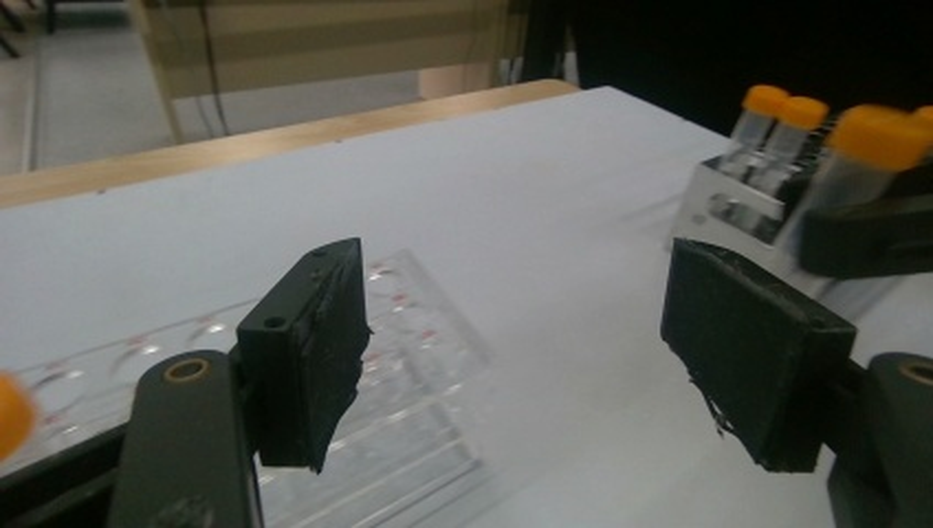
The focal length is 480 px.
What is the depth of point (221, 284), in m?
0.304
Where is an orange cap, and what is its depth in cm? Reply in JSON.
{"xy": [883, 137], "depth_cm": 12.7}
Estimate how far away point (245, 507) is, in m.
0.046
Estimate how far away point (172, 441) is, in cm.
5.4
